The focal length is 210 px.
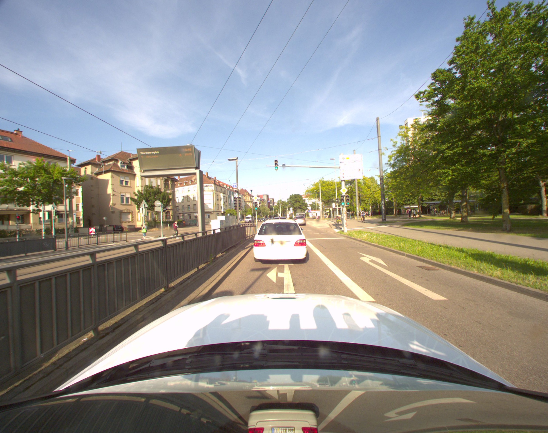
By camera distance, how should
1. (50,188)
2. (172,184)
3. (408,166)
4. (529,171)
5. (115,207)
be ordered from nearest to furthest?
(529,171) → (408,166) → (50,188) → (115,207) → (172,184)

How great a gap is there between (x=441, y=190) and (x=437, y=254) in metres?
11.3

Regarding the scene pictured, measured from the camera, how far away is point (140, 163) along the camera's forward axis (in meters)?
5.93

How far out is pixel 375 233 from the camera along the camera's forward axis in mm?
13752

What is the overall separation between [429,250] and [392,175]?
54.0ft

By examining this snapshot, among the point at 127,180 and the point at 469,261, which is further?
the point at 127,180

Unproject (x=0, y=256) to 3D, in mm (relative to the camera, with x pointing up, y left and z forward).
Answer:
(-2021, 13715, 10138)

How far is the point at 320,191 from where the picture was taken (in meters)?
63.6

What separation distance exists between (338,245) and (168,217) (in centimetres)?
4159

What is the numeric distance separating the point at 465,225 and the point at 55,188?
1755 inches

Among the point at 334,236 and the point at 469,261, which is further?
the point at 334,236

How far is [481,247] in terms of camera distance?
7136 millimetres

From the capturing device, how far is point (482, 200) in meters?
12.7

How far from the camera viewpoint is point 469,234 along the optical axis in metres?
10.3

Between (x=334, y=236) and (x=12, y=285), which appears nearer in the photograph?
(x=12, y=285)

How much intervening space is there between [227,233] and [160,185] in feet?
160

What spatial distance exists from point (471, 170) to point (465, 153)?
1.62 metres

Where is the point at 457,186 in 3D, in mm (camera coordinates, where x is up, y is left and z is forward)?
(1926, -12044, 13753)

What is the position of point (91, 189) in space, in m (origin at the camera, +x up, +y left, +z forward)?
(5.27, 38.50, 42.46)

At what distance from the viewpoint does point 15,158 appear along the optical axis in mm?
30349

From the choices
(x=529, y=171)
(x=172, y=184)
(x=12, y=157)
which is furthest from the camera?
(x=172, y=184)

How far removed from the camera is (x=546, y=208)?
1106 inches

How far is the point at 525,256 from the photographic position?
5368mm
